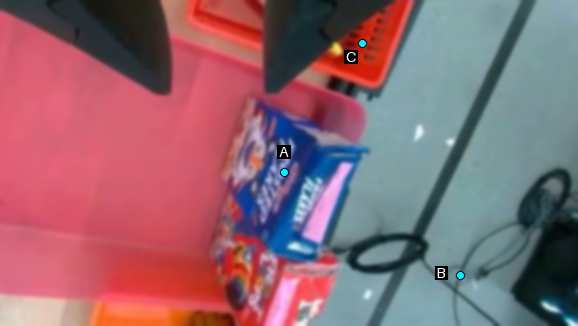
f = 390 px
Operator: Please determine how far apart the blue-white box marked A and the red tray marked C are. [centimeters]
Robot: ~13.8 centimeters.
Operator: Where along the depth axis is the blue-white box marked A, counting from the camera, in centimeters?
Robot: ~23.8 centimeters.
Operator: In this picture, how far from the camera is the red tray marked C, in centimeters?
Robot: ~31.2 centimeters.
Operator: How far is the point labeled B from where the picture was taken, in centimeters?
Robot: ~188.5 centimeters.
